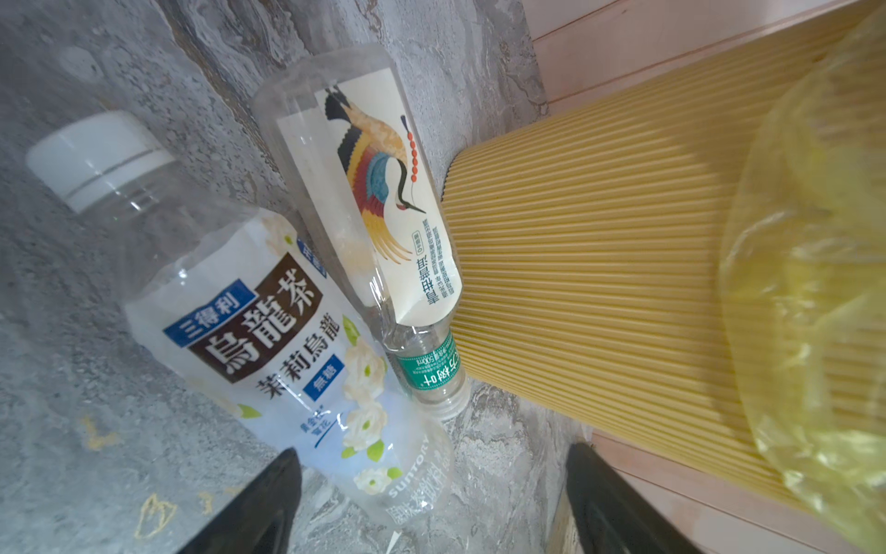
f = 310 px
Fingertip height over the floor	113 mm.
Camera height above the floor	173 mm.
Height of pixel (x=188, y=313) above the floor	55 mm.
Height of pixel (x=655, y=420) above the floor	158 mm.
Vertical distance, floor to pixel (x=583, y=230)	119 mm.
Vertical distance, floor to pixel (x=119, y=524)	0 mm.
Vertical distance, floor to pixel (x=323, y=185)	46 mm.
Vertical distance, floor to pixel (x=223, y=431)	0 mm.
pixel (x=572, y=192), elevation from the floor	110 mm.
